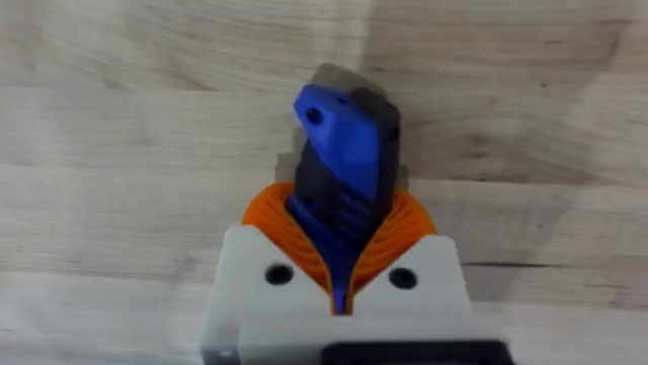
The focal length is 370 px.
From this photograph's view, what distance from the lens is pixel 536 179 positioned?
0.195 m

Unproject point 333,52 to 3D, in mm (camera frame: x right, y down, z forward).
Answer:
(2, -57, 170)

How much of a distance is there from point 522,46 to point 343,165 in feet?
0.309

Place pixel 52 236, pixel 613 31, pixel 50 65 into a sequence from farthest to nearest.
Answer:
pixel 52 236
pixel 50 65
pixel 613 31

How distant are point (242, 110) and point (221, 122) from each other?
0.014 meters

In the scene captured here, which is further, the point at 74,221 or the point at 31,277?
the point at 31,277

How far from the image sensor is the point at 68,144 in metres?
0.208

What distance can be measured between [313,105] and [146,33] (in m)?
0.086

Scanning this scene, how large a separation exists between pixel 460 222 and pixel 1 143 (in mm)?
266

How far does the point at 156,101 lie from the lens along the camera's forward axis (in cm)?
19.0

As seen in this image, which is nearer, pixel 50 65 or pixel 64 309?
pixel 50 65

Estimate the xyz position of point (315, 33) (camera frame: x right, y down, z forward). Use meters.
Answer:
(-0.006, -0.064, 0.167)

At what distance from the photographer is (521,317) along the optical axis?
249mm

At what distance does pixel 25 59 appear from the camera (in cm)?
18.4

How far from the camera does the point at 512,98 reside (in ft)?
0.571

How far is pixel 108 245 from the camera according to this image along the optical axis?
247 millimetres

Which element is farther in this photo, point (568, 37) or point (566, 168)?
point (566, 168)

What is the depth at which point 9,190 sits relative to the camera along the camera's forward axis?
0.228 meters

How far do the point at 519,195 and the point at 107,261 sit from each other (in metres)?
0.265

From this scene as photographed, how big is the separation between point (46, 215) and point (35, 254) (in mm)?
42

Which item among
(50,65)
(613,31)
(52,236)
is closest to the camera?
(613,31)

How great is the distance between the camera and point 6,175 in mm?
223

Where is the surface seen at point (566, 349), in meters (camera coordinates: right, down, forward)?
(0.169, 0.122, 0.262)
